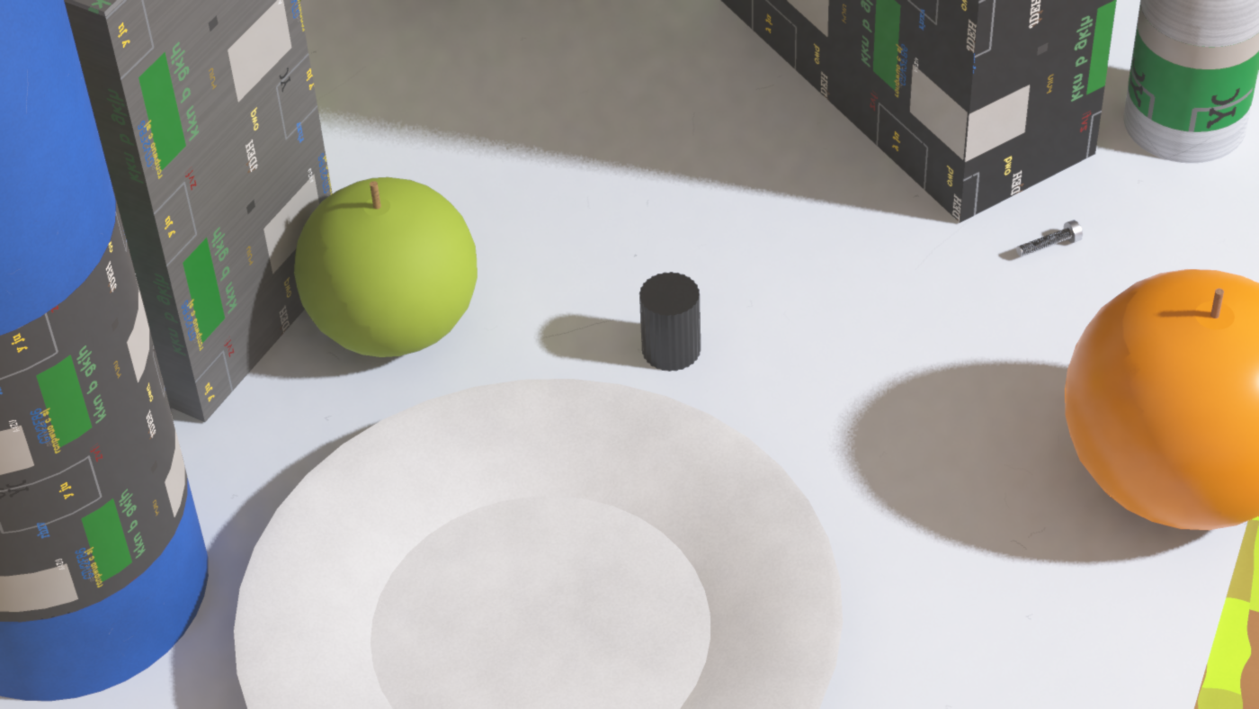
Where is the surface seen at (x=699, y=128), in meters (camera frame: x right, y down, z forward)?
(0.025, -0.082, 0.910)

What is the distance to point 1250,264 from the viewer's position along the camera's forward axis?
0.854 m

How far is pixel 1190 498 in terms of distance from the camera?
0.739 m

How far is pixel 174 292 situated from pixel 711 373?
17.8 cm

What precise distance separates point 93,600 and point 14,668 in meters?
0.038

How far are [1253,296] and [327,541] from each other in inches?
11.40

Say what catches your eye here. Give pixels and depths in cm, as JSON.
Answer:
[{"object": "bolt", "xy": [1055, 237], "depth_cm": 85.9}]

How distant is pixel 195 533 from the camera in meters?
0.762

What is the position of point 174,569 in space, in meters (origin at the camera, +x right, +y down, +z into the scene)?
(-0.136, 0.064, 0.746)

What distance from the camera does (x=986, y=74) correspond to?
825 mm

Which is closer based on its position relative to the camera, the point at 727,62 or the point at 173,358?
the point at 173,358

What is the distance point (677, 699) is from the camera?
2.420ft

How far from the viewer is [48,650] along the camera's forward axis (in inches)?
28.80

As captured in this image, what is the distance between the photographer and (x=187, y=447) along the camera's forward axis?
2.676 ft

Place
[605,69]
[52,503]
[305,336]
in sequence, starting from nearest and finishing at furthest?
1. [52,503]
2. [305,336]
3. [605,69]

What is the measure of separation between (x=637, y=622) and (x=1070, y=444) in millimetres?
155

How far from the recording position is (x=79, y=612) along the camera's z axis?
723 mm

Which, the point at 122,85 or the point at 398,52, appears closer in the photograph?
the point at 122,85
